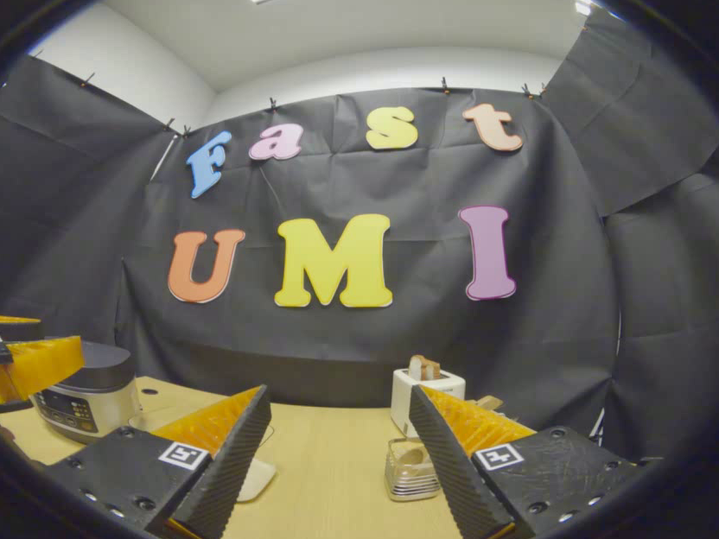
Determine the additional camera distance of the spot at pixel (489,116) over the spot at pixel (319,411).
Roughly 23.7 cm
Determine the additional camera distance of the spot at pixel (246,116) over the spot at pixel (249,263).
Roughly 29.3 cm
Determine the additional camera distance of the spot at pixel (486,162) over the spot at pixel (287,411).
Roughly 18.2 cm
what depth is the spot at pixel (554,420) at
Roughly 58.3 cm
